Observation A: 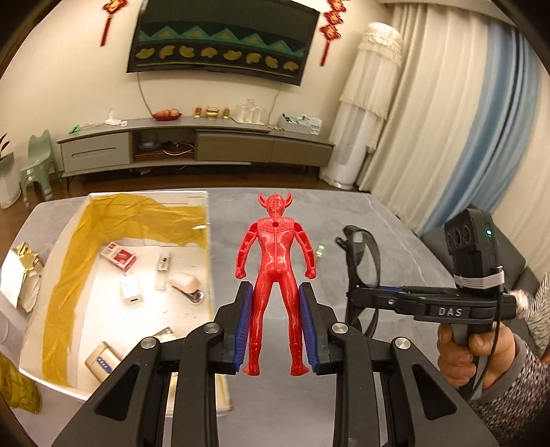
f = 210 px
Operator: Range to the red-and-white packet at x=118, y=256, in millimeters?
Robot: 301 millimeters
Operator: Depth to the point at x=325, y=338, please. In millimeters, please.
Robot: 73 millimeters
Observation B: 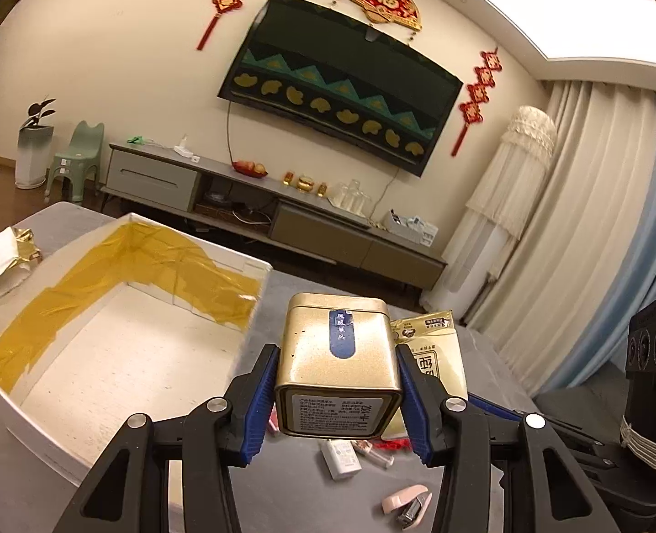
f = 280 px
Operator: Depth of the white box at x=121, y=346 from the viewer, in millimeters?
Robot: 268 millimeters
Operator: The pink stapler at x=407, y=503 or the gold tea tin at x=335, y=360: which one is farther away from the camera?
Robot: the pink stapler
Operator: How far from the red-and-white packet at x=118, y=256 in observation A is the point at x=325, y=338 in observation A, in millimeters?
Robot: 377 millimeters
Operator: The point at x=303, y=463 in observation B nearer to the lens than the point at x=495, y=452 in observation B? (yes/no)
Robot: no
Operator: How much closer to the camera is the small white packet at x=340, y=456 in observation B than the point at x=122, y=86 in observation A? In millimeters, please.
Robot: 748 millimeters
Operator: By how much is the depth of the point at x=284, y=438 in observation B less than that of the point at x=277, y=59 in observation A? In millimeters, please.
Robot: 998 millimeters
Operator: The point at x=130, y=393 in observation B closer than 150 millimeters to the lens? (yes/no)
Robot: no
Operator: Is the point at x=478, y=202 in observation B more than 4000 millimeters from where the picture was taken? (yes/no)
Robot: no
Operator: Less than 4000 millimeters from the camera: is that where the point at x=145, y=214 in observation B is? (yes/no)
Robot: yes
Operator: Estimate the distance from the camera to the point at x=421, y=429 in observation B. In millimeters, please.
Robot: 71 millimeters
